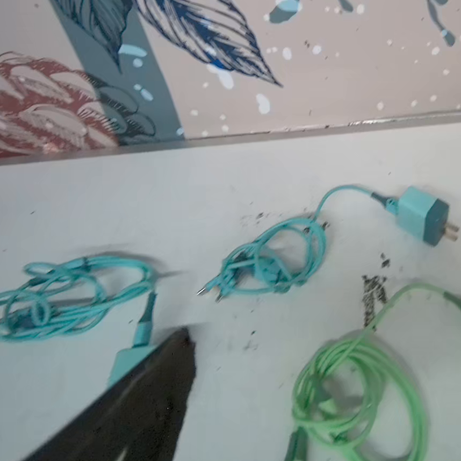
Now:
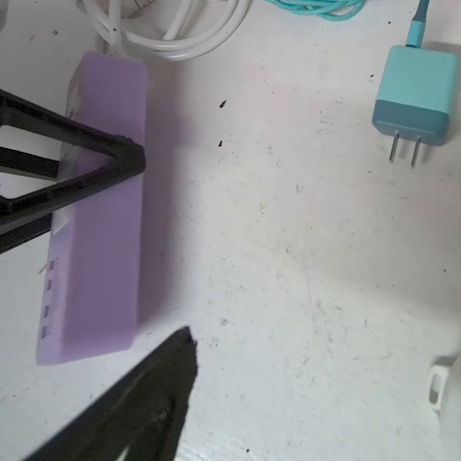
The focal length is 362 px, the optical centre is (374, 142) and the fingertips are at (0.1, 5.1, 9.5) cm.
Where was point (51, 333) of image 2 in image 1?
out of view
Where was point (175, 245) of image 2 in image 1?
out of view
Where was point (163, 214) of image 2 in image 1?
out of view
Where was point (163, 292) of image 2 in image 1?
out of view
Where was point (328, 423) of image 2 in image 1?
out of view
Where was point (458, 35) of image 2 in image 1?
[188, 317]
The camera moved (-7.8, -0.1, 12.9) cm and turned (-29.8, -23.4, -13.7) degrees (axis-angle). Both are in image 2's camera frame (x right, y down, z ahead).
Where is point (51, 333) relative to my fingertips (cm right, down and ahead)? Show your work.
In image 1: out of view, so can't triangulate
Estimated depth ~ 17.6 cm
Right of the camera ~ -15.8 cm
Down from the camera ~ 8.7 cm
Offset = (right, down, depth) - fingertips = (-15.8, 8.7, 17.6) - (0.1, 5.1, 9.5) = (-15.9, 3.6, 8.1) cm
If I closed now, would that point be between the fingertips? no
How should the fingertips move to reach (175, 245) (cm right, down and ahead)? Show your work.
In image 1: out of view, so can't triangulate
Estimated depth ~ 22.4 cm
Right of the camera ~ -12.3 cm
Down from the camera ~ 6.0 cm
Offset = (right, down, depth) - fingertips = (-12.3, 6.0, 22.4) - (0.1, 5.1, 9.5) = (-12.4, 0.9, 12.9) cm
If I closed now, would that point be between the fingertips? no
